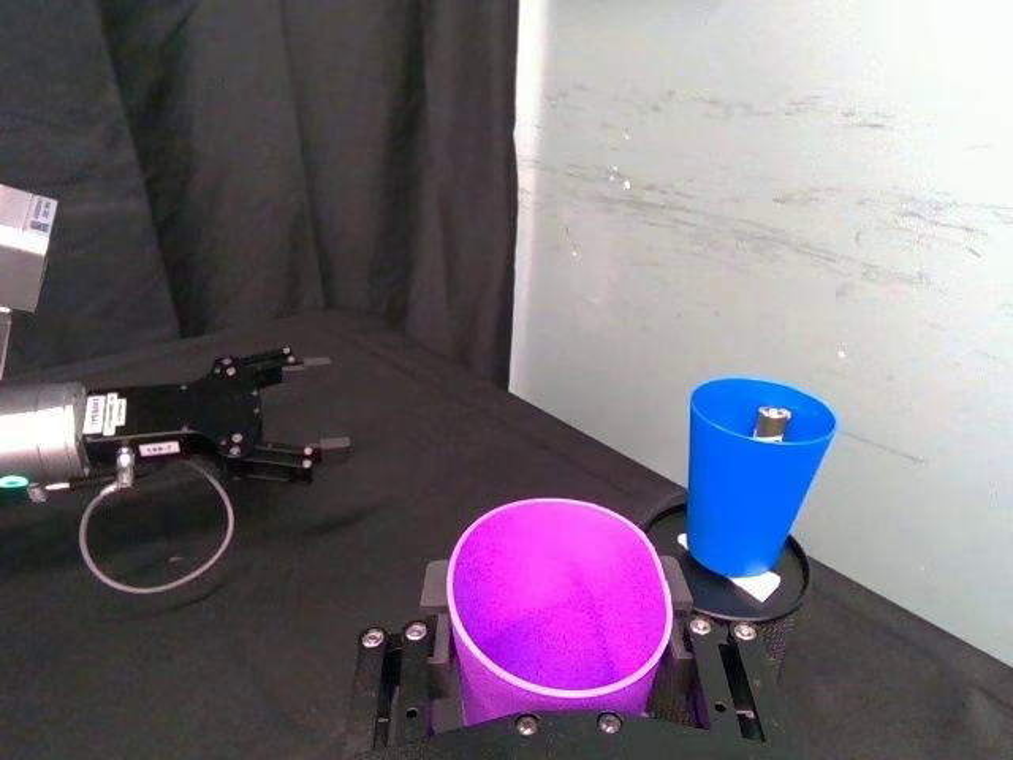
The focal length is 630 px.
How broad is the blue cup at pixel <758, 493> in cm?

About 5.4 centimetres

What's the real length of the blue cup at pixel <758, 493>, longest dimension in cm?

About 9.6 centimetres

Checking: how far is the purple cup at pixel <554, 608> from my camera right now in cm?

About 16.8 centimetres

